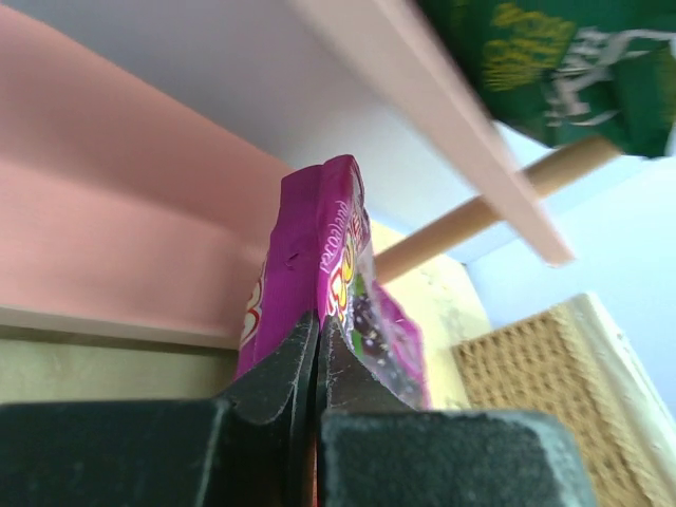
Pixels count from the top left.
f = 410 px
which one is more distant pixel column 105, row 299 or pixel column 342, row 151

Pixel column 342, row 151.

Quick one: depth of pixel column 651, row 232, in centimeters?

70.5 centimetres.

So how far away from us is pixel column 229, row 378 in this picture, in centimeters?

24.7 centimetres.

